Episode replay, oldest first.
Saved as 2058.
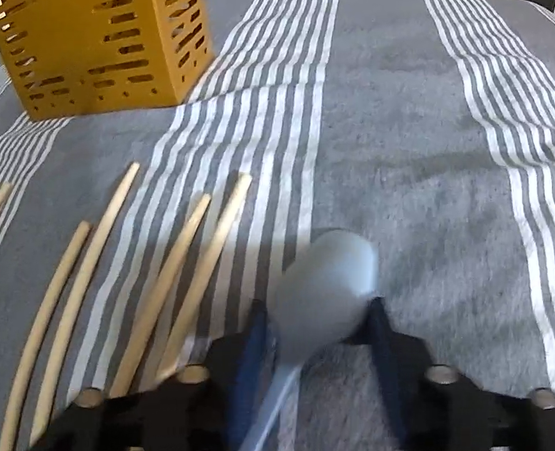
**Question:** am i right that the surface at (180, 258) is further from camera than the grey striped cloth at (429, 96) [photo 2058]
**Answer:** no

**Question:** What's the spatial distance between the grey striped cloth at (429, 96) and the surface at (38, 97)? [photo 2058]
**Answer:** roughly 28.1cm

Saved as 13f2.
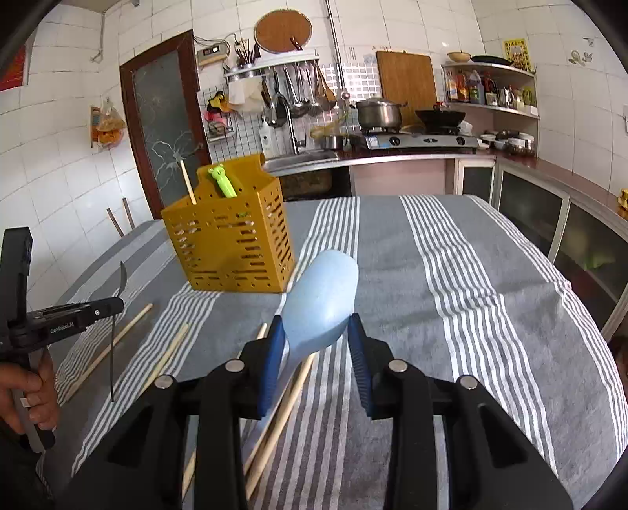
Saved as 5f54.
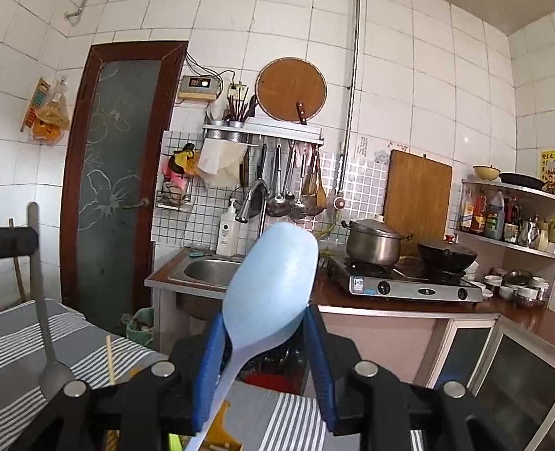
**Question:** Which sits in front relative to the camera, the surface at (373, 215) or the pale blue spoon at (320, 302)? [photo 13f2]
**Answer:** the pale blue spoon at (320, 302)

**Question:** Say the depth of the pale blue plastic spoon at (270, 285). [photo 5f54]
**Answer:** roughly 11.8cm

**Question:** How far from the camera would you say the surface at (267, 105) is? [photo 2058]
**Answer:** roughly 19.6cm

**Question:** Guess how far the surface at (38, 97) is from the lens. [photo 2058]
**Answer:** roughly 21.8cm

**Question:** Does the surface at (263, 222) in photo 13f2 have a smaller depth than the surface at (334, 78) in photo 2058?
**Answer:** no

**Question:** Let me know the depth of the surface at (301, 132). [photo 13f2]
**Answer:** roughly 137.4cm

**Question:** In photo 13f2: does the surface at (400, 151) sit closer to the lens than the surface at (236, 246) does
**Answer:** no

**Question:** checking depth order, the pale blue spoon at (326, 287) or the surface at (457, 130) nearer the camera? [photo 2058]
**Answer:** the pale blue spoon at (326, 287)

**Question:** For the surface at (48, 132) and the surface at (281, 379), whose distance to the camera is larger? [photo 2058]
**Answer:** the surface at (48, 132)

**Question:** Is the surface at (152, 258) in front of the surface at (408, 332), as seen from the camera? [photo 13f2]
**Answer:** no

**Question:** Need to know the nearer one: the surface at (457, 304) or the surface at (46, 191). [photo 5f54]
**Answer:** the surface at (457, 304)

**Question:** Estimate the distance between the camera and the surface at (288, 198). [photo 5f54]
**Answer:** roughly 144.7cm

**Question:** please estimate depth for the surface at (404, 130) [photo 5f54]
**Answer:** roughly 154.3cm

